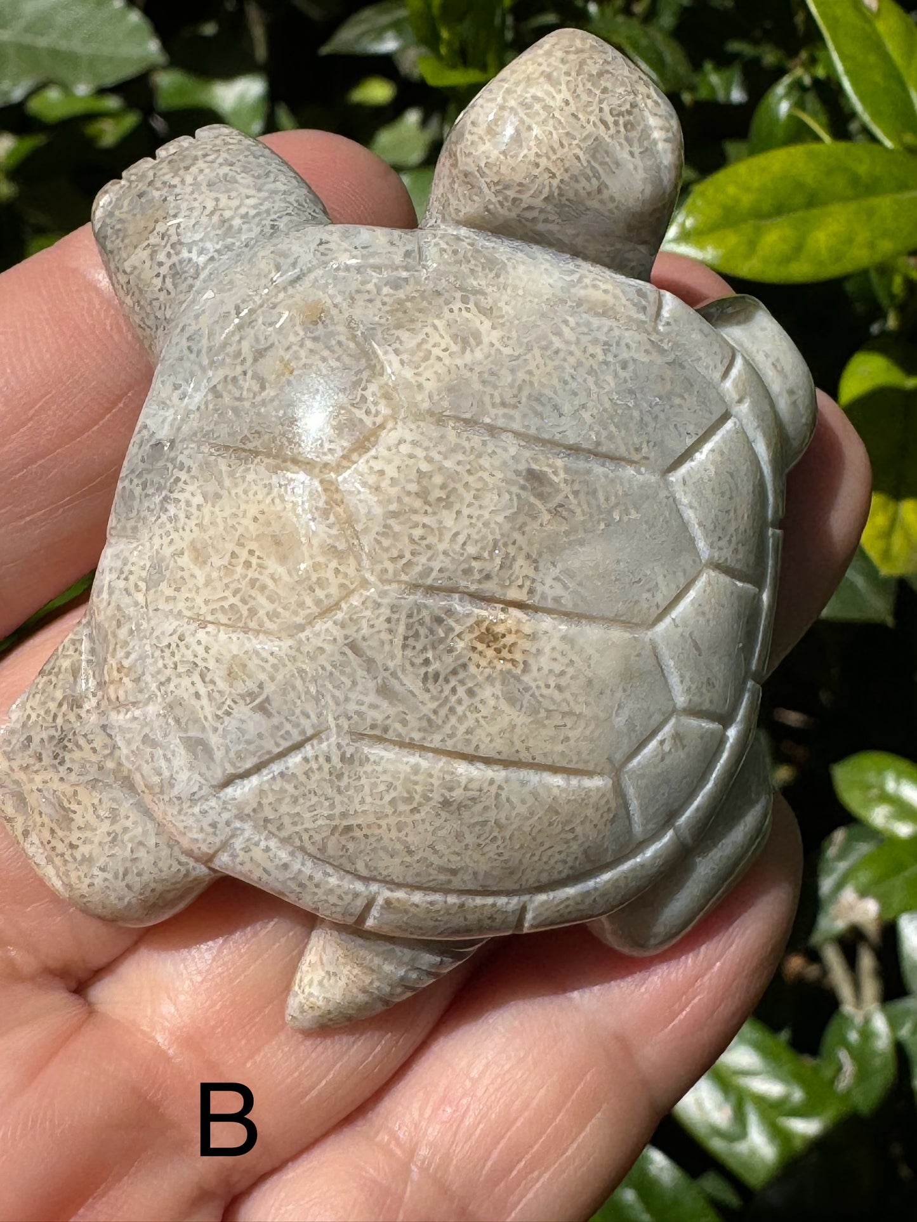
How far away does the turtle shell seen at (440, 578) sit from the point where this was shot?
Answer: 105mm
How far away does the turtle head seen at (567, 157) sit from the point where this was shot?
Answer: 112mm
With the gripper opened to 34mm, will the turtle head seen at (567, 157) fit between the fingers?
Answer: yes
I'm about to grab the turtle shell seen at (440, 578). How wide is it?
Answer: 46mm
